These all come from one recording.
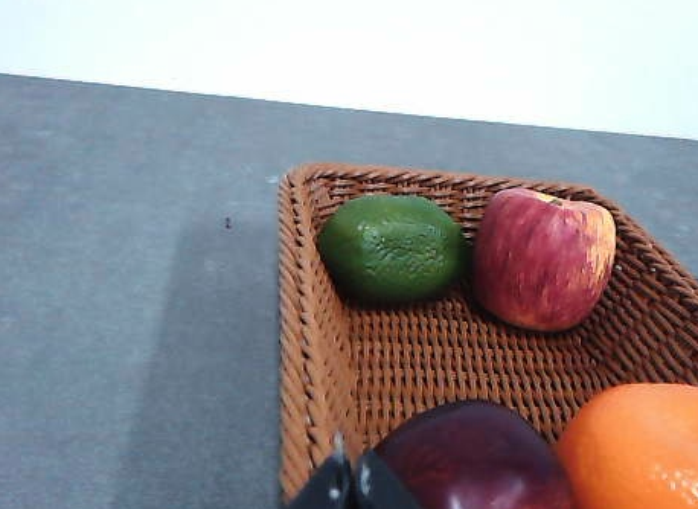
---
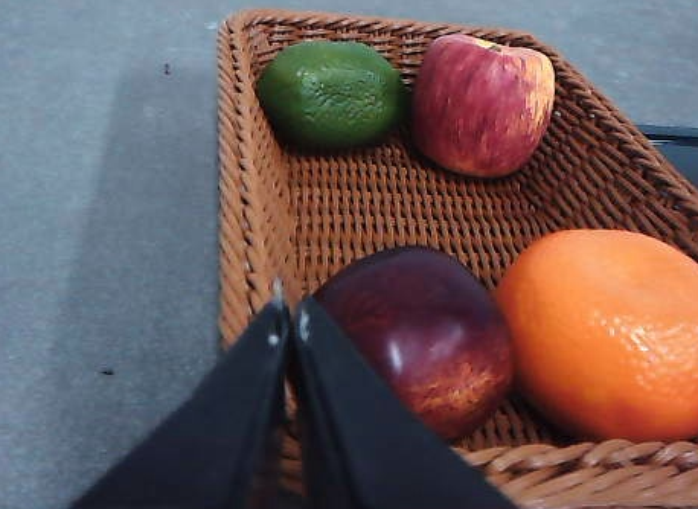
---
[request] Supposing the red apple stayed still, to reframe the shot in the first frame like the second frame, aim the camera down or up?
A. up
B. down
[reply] B. down
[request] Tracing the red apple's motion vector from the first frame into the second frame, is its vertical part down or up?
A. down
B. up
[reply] B. up
